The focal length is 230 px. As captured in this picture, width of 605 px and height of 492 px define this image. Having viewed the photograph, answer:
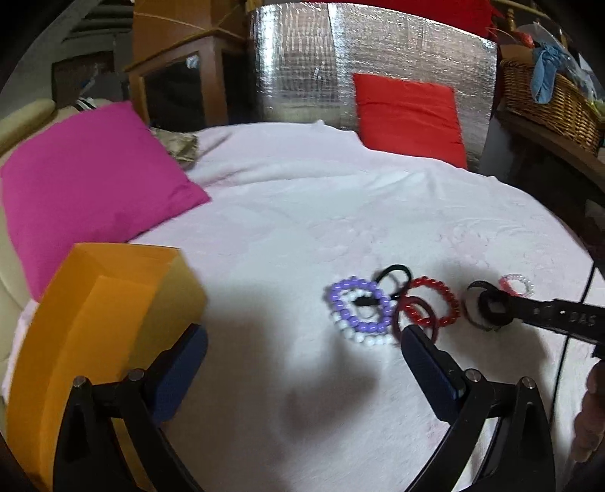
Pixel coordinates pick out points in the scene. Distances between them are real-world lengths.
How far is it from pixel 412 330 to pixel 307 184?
0.358m

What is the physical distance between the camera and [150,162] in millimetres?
317

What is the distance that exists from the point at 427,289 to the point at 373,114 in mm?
667

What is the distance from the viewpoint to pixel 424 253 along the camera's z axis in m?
0.249

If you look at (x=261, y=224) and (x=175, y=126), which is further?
(x=175, y=126)

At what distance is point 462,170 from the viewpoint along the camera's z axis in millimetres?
492

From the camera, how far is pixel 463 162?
609 millimetres

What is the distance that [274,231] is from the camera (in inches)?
11.40

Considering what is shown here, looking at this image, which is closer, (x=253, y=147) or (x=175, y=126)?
(x=253, y=147)

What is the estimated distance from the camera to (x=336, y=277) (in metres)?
0.229

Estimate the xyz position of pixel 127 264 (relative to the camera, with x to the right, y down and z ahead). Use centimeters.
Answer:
(-17.4, 0.4, 18.3)

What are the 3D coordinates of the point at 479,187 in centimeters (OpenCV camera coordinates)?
(42.4, -17.4, 41.8)

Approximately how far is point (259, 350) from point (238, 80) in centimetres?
92.4

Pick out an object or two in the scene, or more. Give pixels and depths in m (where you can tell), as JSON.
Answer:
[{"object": "red bead bracelet", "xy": [435, 305]}, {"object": "magenta pillow", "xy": [87, 182]}, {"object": "orange box", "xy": [95, 322]}, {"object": "wicker basket", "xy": [552, 102]}, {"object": "grey bangle", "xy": [467, 309]}, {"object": "red cushion", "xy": [408, 114], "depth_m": 0.600}]

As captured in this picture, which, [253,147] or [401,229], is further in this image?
[253,147]

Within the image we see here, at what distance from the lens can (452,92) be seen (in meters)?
0.582

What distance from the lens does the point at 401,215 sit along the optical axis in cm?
30.9

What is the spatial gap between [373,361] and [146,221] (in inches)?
14.25
